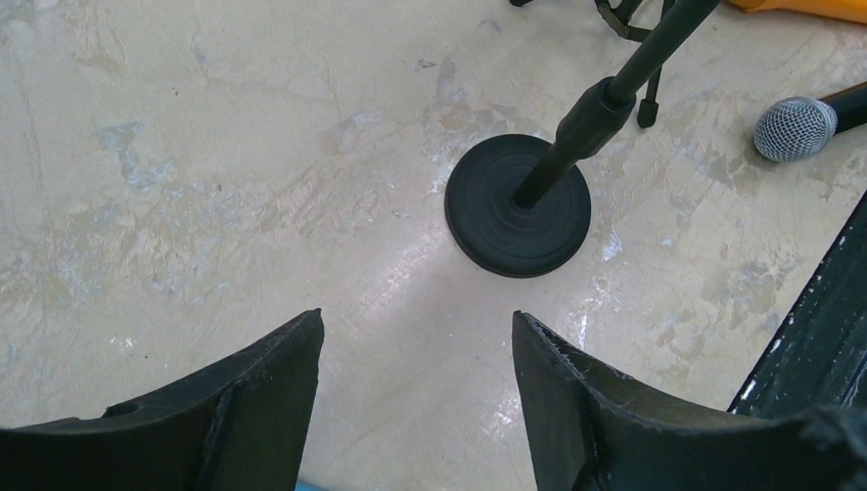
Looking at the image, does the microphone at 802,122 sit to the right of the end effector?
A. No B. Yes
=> B
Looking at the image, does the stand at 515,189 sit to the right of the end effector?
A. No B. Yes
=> B
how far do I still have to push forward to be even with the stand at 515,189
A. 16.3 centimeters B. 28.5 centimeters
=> A
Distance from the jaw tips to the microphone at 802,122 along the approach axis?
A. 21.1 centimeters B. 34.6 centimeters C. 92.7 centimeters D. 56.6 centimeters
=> A
